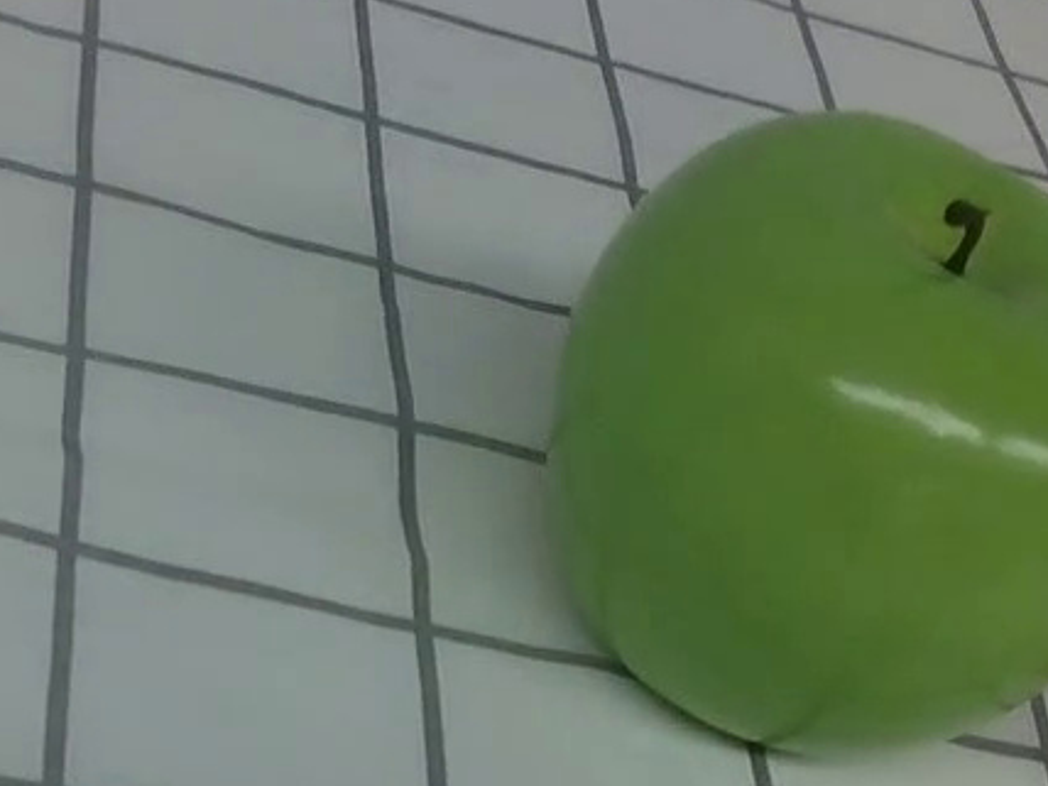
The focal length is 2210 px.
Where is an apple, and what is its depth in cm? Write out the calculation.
Location: (875, 402)
Opposite edges: (717, 729), (998, 168)
Apparent size = √((998 - 717)² + (729 - 168)²) = 627 px
Physical size ≈ 7.7 cm
Distance from the camera = focal length × physical size / apparent size = 2210 × 7.7 / 627 = 27.1 cm
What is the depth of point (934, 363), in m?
0.249
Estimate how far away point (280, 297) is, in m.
0.326
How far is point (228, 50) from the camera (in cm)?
36.6
